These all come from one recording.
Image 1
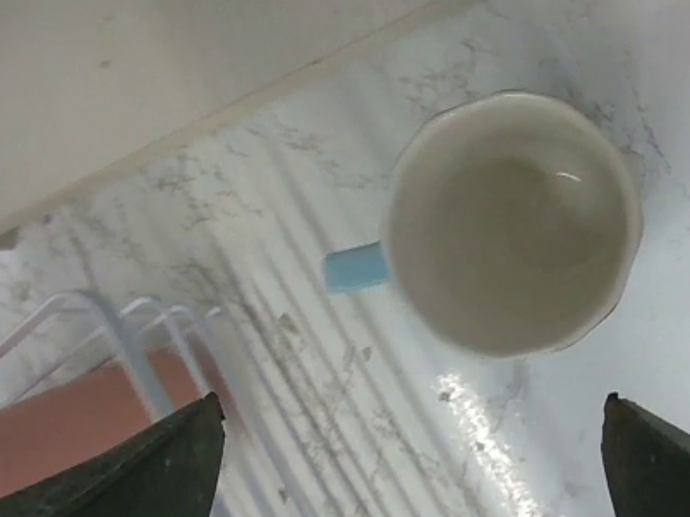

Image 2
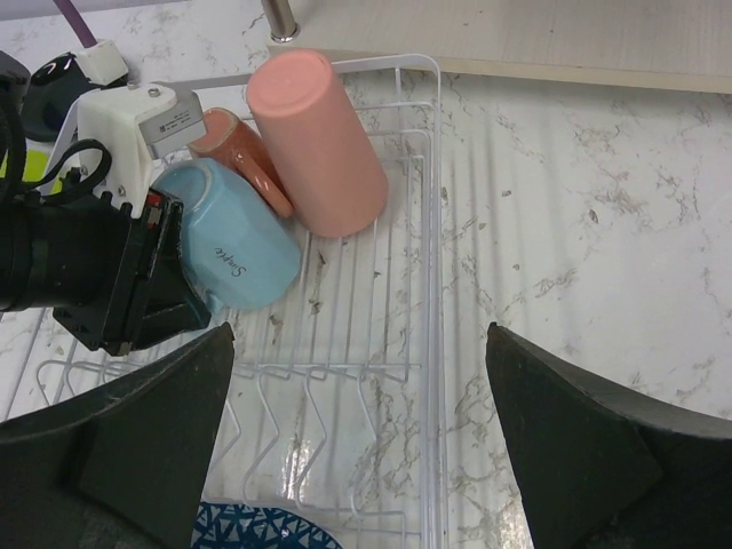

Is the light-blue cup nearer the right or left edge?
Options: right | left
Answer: left
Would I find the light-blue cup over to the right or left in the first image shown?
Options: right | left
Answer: right
